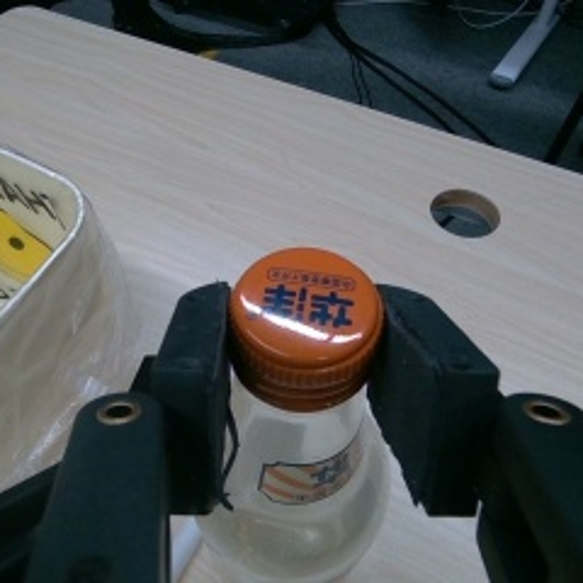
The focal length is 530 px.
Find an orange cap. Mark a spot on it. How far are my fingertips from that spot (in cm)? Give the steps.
Where the fingertips would meet: pixel (295, 322), depth ≈ 11.2 cm
Orange cap: pixel (307, 309), depth ≈ 9.0 cm
Ahead = object depth - fingertip depth = 9.0 - 11.2 = -2.2 cm
Right of the fingertips ≈ 0.0 cm
Down from the fingertips ≈ -0.3 cm
Total distance = sqrt(ahead^2 + right^2 + down^2) = sqrt((-2.2)^2 + 0.0^2 + (-0.3)^2) = 2.2 cm
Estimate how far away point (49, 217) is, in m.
0.235
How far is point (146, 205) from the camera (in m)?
0.402
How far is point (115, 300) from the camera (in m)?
0.223
